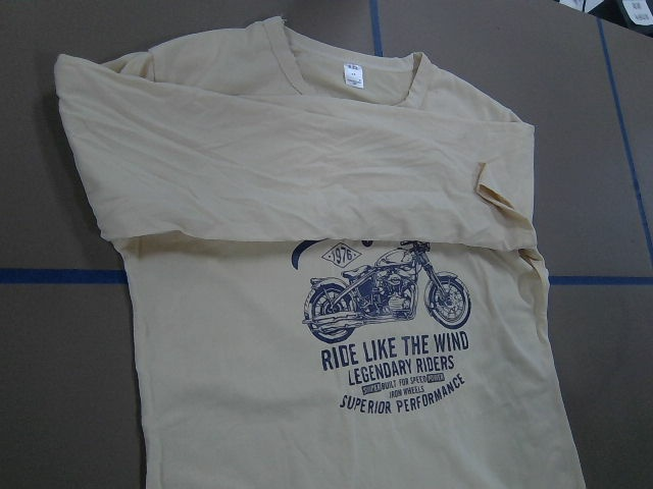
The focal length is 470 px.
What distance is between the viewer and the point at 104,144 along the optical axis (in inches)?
13.98

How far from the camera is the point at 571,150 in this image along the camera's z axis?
0.602 m

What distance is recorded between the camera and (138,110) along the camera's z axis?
14.64 inches

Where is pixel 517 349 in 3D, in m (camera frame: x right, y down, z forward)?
(0.192, 0.103, 0.477)

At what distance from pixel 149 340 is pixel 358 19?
37.9cm

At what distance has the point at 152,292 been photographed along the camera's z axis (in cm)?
34.1

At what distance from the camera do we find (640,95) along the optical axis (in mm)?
707

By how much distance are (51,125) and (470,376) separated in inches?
16.04

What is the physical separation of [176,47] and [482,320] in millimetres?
375

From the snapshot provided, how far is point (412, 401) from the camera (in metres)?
0.409

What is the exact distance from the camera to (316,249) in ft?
1.342

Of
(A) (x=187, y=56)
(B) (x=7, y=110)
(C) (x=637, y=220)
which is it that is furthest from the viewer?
(C) (x=637, y=220)

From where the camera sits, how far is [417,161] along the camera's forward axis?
484mm

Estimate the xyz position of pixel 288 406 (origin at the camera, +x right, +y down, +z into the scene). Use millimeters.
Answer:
(-29, 121, 360)

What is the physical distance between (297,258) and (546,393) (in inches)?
11.65

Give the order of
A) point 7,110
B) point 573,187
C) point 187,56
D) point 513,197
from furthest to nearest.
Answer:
point 573,187
point 513,197
point 187,56
point 7,110

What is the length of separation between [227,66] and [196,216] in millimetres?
143

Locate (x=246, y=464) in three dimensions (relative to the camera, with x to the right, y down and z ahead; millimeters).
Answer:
(-57, 154, 337)

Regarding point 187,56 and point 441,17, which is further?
point 441,17

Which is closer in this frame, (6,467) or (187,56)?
(6,467)

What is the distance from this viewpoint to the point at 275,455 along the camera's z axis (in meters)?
0.347

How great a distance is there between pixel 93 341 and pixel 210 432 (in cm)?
10.2

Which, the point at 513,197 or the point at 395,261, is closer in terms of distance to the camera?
the point at 395,261
